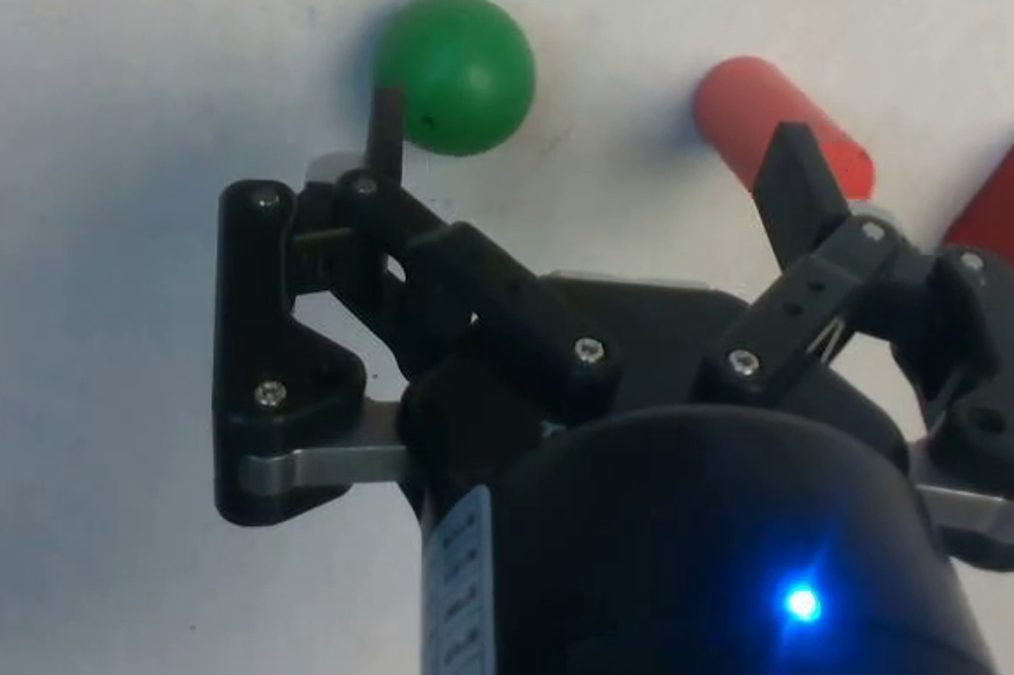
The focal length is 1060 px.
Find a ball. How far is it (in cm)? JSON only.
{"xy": [457, 72], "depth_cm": 26.8}
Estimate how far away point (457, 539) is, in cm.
12.1
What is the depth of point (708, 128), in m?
0.311
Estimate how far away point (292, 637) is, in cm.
42.6
